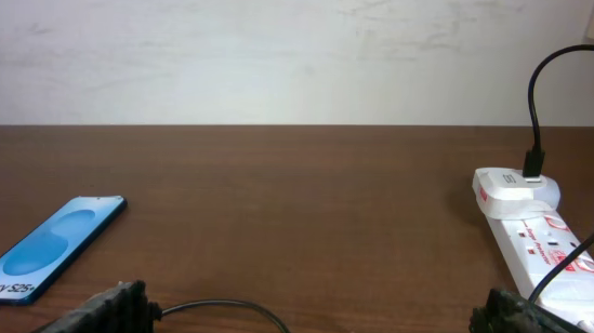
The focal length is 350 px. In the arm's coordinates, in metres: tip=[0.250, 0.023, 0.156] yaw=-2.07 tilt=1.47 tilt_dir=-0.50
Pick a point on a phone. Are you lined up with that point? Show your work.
Phone: at (24, 271)
Going straight down, the gripper lands: below the picture
Offset right in the picture ≈ -0.289 m
Offset up in the picture ≈ 0.174 m
Picture right, in the arm's axes = (cos(yaw), sin(yaw)) = (cos(-2.07), sin(-2.07)) = (-0.479, -0.878)
Picture up, in the arm's axes = (-sin(yaw), cos(yaw)) = (0.878, -0.479)
Move = offset right × picture right + offset up × picture up = -0.289 × (-0.479, -0.878) + 0.174 × (0.878, -0.479) = (0.291, 0.170) m
New position = tip + move = (0.250, 0.023) + (0.291, 0.170) = (0.541, 0.193) m
Length of the move = √(0.291² + 0.170²) = 0.337 m
Lined up (within 0.02 m)? 0.337 ≥ 0.02, so no
